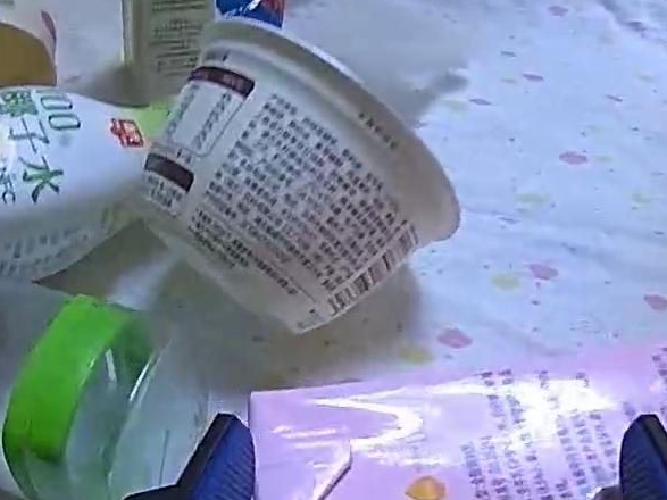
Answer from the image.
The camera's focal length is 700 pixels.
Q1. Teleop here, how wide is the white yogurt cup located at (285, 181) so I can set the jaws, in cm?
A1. roughly 7.3 centimeters

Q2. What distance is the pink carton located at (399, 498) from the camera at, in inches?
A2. roughly 4.9 inches

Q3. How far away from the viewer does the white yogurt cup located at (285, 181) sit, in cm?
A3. roughly 15.8 centimeters

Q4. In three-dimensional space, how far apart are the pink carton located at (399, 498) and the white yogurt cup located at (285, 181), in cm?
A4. roughly 7.6 centimeters

